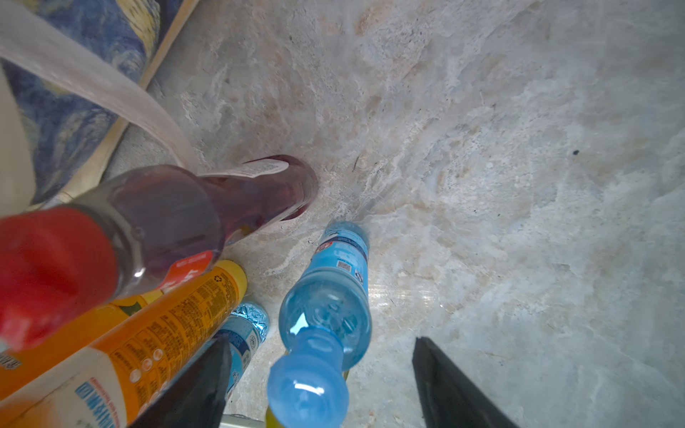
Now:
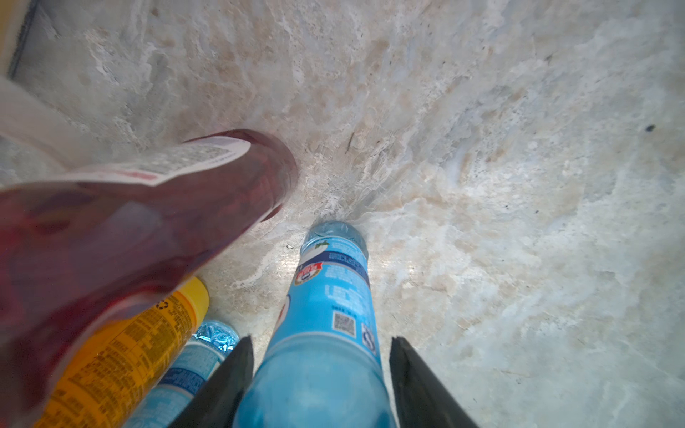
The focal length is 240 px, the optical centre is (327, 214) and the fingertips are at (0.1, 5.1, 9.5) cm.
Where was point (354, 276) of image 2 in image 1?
[355, 251]
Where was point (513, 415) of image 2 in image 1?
[500, 397]
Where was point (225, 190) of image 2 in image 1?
[278, 187]
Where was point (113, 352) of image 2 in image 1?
[191, 302]
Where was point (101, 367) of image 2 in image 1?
[185, 308]
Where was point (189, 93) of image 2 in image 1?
[245, 131]
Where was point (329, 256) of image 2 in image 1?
[338, 238]
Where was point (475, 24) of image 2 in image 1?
[440, 85]
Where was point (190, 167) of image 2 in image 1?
[263, 172]
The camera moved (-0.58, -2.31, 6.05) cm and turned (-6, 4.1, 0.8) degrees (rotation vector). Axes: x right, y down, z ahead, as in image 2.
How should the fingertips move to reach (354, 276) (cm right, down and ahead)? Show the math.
Same point in image 1: (355, 251)
Lens distortion: small
With the camera's turn undone = (355, 251) rotated by (6, -4.1, -0.8) degrees = (338, 225)
Parallax in y = 225 - 276 = -51 px
Pixels from centre = 225 - 214 = 11 px
Depth = (focal length × move down - pixels from centre × move ahead) / parallax = (240 × (-2.31) - 11 × 6.05) / (-51) = (-554.4 - 66.55) / (-51) = -620.95 / (-51) = 12.2 cm
Right of the camera ≈ 1.4 cm
Down from the camera ≈ 3.0 cm
From the fingertips = (right, down, depth) - fingertips = (1.4, 3.0, 12.2) - (0.1, 5.1, 9.5) = (1.3, -2.1, 2.7) cm
Between the fingers? no
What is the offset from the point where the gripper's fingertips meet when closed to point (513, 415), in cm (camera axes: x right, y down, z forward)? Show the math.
Same point in image 1: (500, 397)
Lens distortion: small
With the camera's turn undone = (500, 397) rotated by (6, -4.1, -0.8) degrees = (467, 351)
Parallax in y = 351 - 415 = -64 px
Pixels from centre = 351 - 214 = 137 px
Depth = (focal length × move down - pixels from centre × move ahead) / parallax = (240 × (-2.31) - 137 × 6.05) / (-64) = (-554.4 - 828.85) / (-64) = -1383.25 / (-64) = 21.6 cm
Right of the camera ≈ 16.8 cm
Down from the camera ≈ 16.9 cm
From the fingertips = (right, down, depth) - fingertips = (16.8, 16.9, 21.6) - (0.1, 5.1, 9.5) = (16.7, 11.8, 12.1) cm
Between the fingers? no
